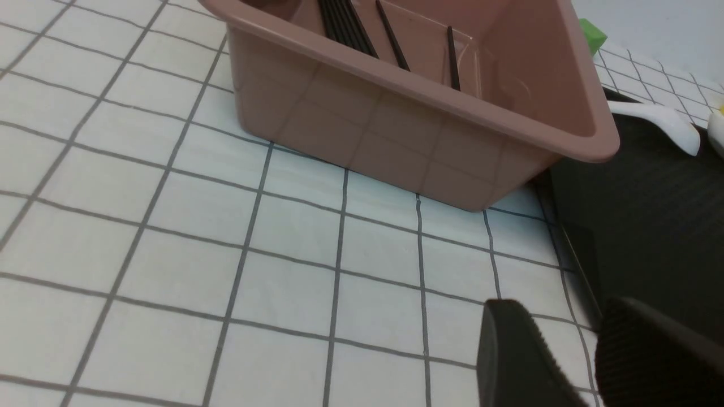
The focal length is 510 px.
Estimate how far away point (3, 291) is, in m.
0.19
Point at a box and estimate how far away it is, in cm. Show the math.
Position in the image: (396, 130)
Edges: (236, 105), (608, 105)
Apparent size = 608 - 236 = 372 px
Actual size ≈ 19.7 cm
Distance from the camera = focal length × actual size / apparent size = 510 × 19.7 / 372 = 27.0 cm
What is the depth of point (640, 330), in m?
0.10
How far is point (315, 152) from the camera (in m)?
0.30
